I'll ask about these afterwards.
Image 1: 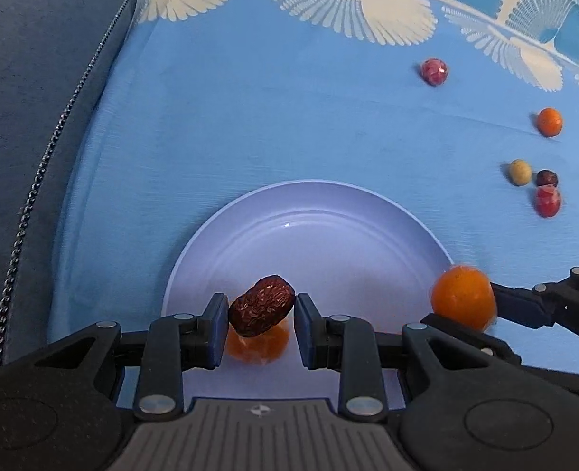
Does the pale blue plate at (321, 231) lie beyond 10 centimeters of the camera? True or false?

true

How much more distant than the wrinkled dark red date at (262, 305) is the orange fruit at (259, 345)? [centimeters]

3.4 centimeters

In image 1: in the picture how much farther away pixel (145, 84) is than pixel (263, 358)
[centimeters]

10.3 centimeters

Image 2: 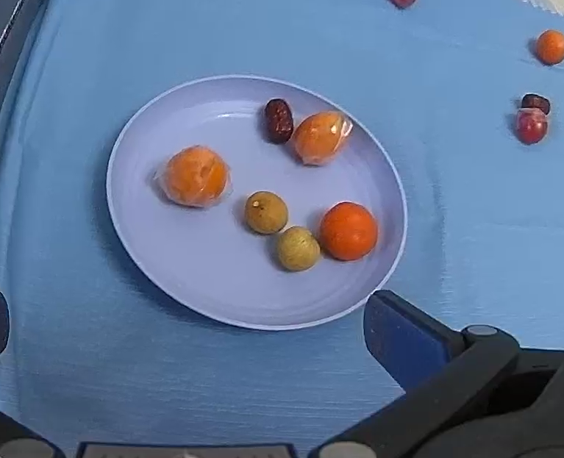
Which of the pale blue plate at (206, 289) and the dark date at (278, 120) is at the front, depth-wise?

the pale blue plate

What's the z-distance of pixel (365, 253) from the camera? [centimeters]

34.7 centimeters

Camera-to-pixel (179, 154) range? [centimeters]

32.9 centimeters

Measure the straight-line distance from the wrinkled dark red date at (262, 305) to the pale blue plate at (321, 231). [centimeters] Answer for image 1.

10.7 centimeters

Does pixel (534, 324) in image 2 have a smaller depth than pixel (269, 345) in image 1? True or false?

false

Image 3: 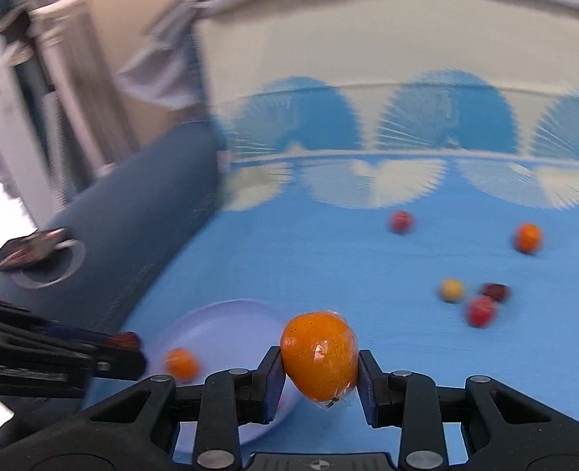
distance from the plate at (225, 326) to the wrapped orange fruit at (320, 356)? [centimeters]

30.7 centimeters

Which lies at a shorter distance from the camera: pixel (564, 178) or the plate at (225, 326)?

the plate at (225, 326)

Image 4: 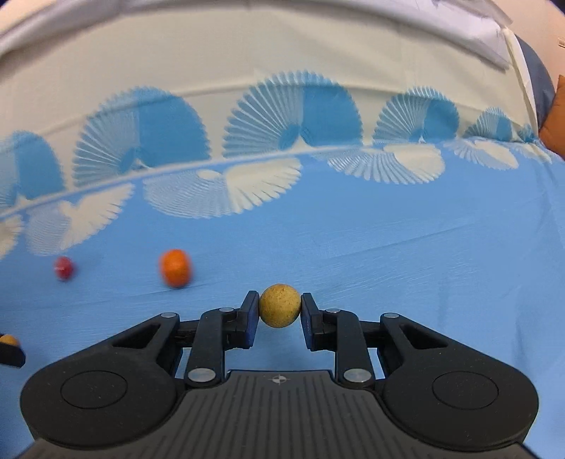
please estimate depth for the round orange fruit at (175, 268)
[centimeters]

23.0 centimeters

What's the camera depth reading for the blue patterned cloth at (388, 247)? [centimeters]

26.8 centimeters

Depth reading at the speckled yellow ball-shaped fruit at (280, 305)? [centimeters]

12.5 centimeters

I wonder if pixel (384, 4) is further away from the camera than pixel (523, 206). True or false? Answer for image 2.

true

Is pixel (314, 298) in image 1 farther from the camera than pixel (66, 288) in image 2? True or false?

false

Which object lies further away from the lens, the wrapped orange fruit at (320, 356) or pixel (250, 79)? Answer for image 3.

pixel (250, 79)

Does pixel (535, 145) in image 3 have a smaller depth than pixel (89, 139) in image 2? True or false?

false

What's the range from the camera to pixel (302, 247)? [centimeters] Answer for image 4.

27.7 centimeters

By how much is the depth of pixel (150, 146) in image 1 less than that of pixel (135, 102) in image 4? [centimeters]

10.3 centimeters

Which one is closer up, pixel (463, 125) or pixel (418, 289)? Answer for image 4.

pixel (418, 289)

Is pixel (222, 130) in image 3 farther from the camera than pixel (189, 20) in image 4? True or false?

true

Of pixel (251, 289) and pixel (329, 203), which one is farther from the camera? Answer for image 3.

pixel (329, 203)

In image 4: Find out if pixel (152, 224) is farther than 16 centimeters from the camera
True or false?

true

